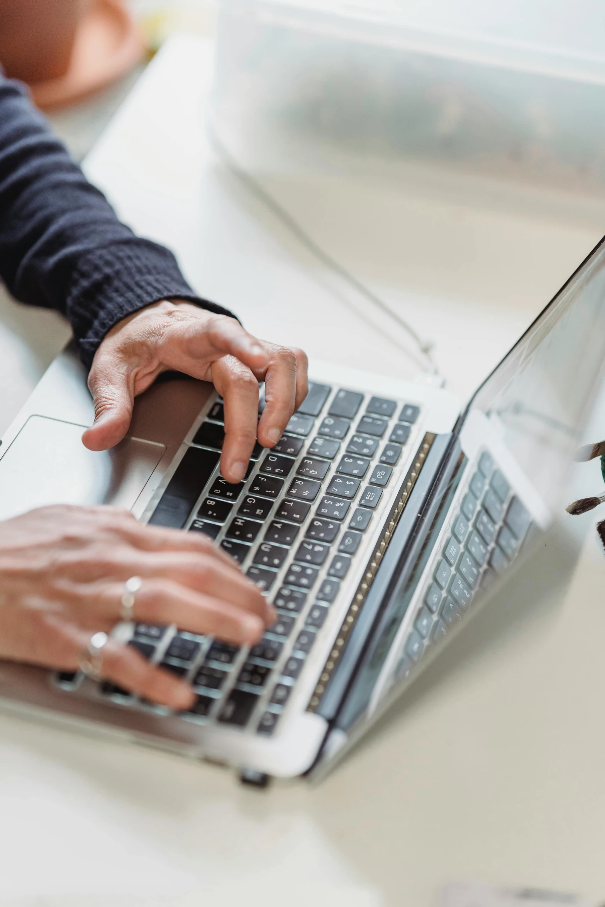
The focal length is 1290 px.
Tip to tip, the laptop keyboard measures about 0.248 m.
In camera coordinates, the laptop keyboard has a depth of 0.861 m.
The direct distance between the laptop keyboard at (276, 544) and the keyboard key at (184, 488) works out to 0.079 m.
